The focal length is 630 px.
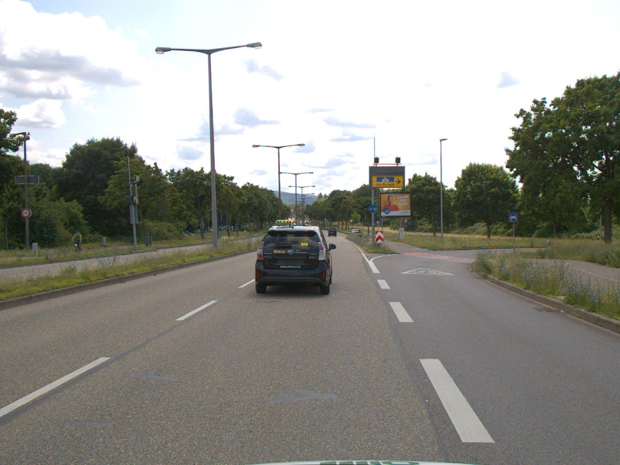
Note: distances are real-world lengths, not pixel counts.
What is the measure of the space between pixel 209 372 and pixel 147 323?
3.51 m

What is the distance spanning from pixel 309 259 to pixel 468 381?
7.57 m

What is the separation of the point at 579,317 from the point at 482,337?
331 cm

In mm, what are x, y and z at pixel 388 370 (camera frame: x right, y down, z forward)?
(838, 1408, 6692)

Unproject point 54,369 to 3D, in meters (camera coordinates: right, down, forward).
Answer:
(-2.67, 1.37, 6.70)

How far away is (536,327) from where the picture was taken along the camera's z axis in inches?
383

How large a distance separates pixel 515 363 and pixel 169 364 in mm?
3884

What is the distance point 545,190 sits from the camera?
2045 inches

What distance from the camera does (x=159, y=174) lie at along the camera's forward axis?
6481cm

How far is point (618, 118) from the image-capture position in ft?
136

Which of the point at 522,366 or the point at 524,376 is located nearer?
the point at 524,376

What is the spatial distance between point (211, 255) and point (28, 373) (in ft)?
74.4

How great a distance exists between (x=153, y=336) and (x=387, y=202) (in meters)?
66.0

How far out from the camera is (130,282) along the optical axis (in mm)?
17063

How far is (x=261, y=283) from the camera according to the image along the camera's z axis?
1424 centimetres

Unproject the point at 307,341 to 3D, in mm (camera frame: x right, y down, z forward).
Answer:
(-38, 1382, 8304)

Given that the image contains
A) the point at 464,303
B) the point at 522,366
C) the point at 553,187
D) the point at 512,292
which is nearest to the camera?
the point at 522,366

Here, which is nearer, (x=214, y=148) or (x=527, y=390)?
(x=527, y=390)

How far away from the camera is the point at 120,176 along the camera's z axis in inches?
2533

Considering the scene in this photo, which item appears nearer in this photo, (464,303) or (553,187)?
(464,303)

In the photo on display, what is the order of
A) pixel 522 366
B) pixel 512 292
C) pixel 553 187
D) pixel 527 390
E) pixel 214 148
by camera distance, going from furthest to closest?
pixel 553 187, pixel 214 148, pixel 512 292, pixel 522 366, pixel 527 390

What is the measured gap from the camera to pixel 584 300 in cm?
1183

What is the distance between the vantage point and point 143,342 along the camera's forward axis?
8.13 metres
